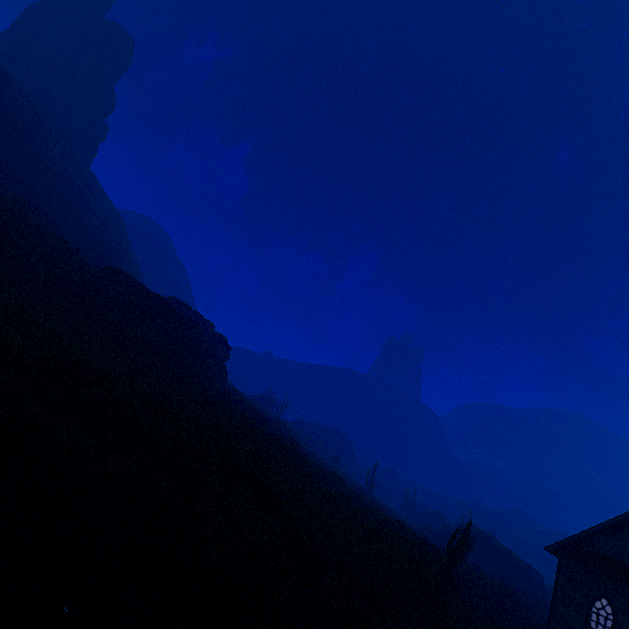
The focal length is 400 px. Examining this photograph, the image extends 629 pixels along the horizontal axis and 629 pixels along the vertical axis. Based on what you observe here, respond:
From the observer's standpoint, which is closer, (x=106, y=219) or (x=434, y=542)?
(x=434, y=542)

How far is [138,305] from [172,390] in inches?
413

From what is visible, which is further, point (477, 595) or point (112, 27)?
point (112, 27)

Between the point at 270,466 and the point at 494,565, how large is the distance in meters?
39.4

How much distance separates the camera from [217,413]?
24243 millimetres

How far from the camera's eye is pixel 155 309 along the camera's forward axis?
33731 millimetres

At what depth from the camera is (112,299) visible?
30182 millimetres

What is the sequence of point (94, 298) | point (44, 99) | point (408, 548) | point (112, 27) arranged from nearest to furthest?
point (408, 548)
point (94, 298)
point (44, 99)
point (112, 27)

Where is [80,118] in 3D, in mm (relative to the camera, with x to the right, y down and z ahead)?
(-35264, -29291, 59045)

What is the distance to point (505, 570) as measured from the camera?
44696mm

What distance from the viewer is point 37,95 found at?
56.6 metres

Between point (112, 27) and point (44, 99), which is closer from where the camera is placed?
point (44, 99)

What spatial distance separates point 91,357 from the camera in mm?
19398

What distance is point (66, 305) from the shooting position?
2403 centimetres

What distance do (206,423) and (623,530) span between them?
21742 millimetres

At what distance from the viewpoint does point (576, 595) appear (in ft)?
69.2

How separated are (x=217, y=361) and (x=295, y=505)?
88.2 feet

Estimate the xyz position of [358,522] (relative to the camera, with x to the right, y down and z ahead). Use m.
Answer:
(2.20, 10.64, 20.61)

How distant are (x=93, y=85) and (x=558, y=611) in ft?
260

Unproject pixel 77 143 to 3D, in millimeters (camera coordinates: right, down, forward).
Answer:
(-35932, -25699, 59411)

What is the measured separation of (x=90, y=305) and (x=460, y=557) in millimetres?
25848

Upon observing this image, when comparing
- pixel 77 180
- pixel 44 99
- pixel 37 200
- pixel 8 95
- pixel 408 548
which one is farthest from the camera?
pixel 44 99

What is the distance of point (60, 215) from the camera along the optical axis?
4282 cm
